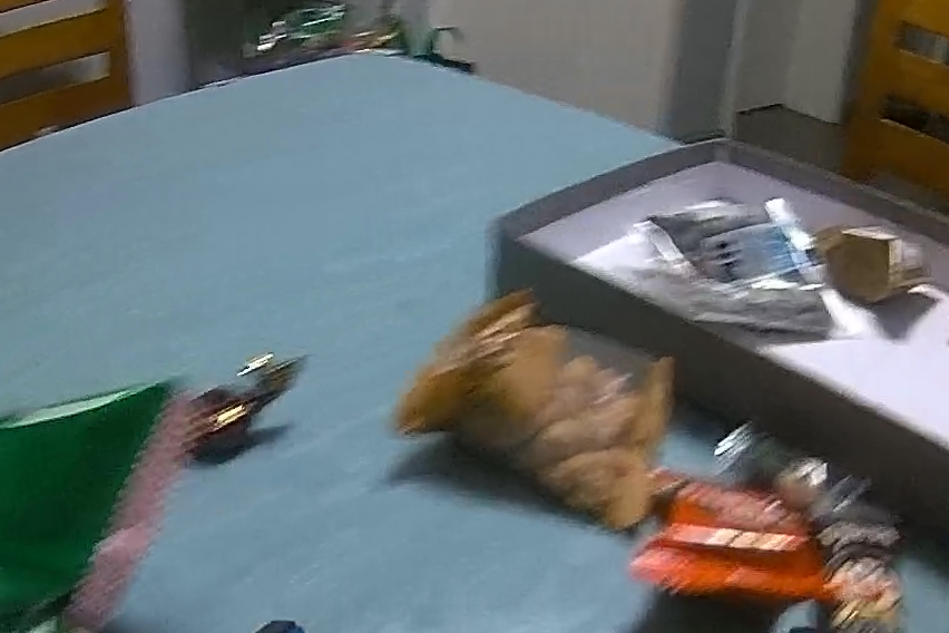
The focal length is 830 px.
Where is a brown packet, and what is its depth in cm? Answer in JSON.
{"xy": [573, 409], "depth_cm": 28.2}
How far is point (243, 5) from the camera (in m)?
1.359
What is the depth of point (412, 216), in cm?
45.8
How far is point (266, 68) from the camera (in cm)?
142.2
